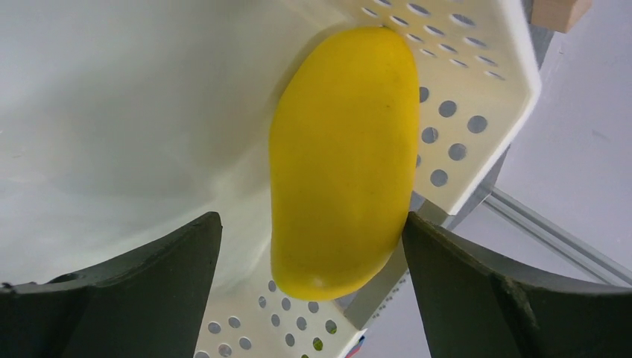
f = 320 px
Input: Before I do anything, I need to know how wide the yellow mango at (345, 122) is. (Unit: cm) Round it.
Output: 6 cm
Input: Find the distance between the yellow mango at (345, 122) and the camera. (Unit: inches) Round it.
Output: 5 in
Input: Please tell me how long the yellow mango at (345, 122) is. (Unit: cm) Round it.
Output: 11 cm
